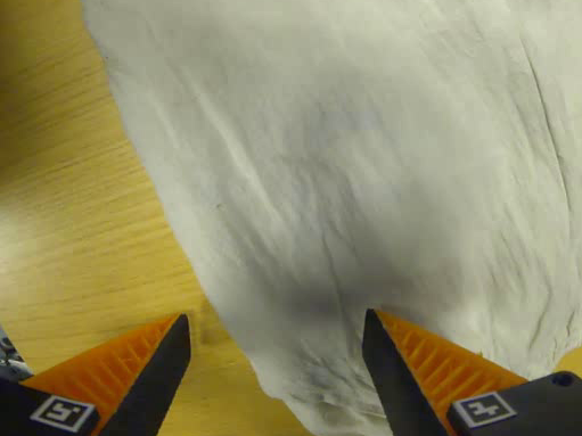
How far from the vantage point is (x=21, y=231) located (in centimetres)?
12.9

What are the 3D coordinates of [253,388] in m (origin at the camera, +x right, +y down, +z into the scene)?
(-0.016, 0.093, 0.156)

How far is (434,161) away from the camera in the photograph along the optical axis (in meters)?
0.129

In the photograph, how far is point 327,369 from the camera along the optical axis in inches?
5.88

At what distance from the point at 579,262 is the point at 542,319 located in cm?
3.9

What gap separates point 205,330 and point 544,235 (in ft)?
0.522

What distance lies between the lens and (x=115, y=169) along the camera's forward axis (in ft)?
0.412

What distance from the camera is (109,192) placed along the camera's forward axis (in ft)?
0.420

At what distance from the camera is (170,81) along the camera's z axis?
0.381 feet

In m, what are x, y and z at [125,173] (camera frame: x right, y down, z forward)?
(-0.062, -0.017, 0.126)

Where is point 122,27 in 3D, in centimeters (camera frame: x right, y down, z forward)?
(-6.4, -8.0, 11.0)

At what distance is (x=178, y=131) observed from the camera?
0.122m

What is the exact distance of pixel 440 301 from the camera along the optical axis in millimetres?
143

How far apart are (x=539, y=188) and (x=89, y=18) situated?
0.208 metres

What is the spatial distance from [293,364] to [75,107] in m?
0.150

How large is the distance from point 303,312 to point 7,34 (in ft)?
0.614

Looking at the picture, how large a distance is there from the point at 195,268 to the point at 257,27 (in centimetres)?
10.4

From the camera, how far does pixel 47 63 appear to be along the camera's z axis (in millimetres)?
111
